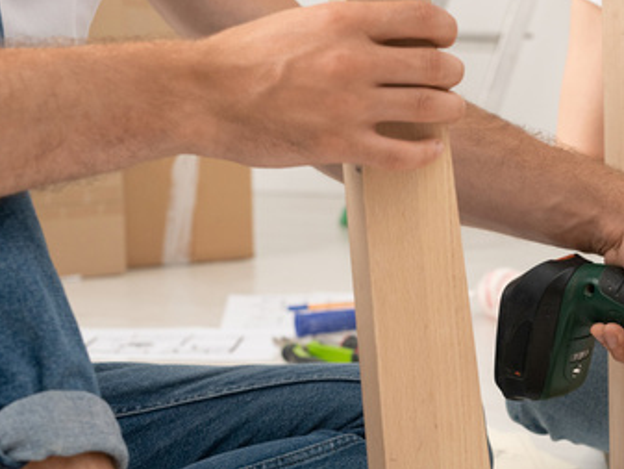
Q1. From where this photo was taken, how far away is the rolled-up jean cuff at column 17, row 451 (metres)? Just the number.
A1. 1.27

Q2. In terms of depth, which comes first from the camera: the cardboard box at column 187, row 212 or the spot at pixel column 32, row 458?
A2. spot at pixel column 32, row 458

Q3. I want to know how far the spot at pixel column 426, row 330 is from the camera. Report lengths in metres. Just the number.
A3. 1.41

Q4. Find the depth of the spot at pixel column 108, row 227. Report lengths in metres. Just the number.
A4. 3.54

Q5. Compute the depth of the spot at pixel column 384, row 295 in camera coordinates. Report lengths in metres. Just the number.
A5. 1.39

